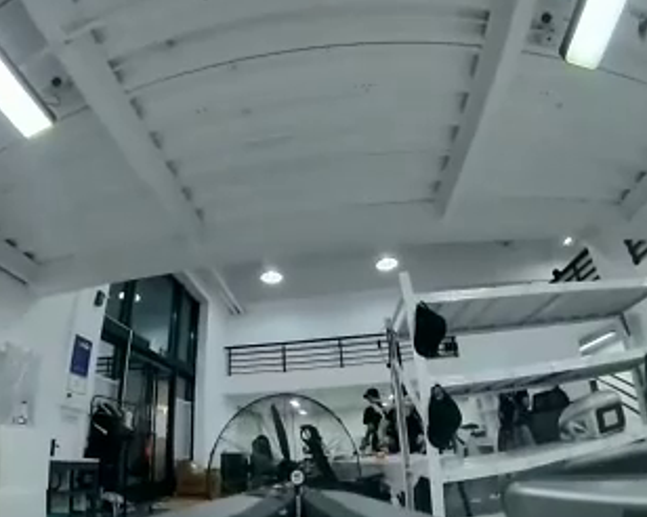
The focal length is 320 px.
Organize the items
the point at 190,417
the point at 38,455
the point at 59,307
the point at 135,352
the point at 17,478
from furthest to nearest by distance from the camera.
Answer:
the point at 190,417 → the point at 135,352 → the point at 59,307 → the point at 38,455 → the point at 17,478

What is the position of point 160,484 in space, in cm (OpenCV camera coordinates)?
(-269.5, 361.9, 391.4)

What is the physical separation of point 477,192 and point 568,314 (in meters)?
1.141

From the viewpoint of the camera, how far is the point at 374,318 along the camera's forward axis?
7711 mm

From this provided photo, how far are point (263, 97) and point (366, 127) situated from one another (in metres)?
0.627

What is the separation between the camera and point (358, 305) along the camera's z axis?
311.64 inches

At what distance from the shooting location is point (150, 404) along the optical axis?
4.493 meters

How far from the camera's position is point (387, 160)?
2.193 meters

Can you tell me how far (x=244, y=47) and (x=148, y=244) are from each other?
176.8 cm

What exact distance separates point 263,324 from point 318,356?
5.542 feet

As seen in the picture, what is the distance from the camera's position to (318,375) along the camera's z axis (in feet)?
23.695

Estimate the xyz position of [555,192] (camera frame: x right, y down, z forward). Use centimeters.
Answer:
(196.5, -64.7, 248.5)

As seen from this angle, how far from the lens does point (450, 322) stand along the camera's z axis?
1.898 metres

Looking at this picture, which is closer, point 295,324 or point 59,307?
point 59,307

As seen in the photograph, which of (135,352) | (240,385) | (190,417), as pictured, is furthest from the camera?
(240,385)

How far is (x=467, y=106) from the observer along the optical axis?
5.936 feet

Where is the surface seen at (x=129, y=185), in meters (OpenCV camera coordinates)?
(-1.342, -0.568, 2.049)

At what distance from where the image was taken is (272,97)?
5.642 ft

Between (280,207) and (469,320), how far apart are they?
1.567m

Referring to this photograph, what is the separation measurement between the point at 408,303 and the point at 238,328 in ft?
23.617

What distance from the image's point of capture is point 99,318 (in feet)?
11.278

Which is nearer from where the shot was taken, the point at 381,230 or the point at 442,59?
the point at 442,59

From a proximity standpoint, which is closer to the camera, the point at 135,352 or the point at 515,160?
the point at 515,160
